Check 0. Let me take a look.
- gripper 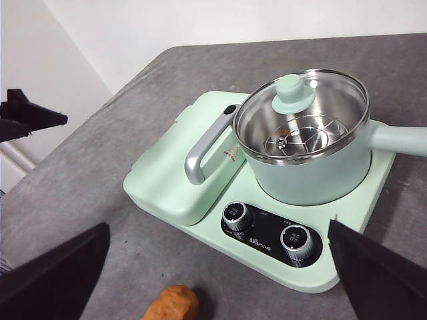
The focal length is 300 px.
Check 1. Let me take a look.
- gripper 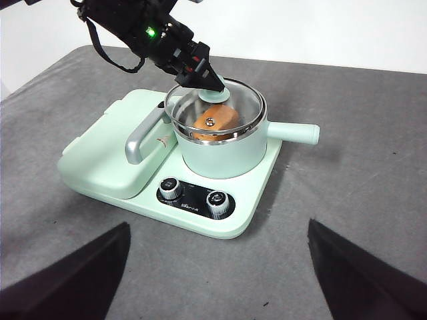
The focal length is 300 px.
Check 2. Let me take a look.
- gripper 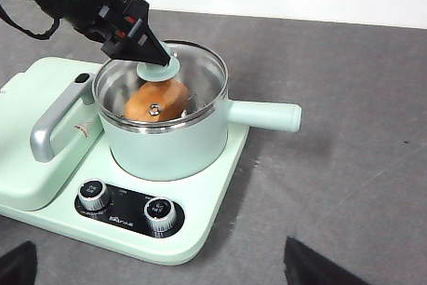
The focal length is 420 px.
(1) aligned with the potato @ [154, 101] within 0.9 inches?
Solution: no
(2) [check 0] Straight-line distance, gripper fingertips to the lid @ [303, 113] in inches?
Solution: 10.6 inches
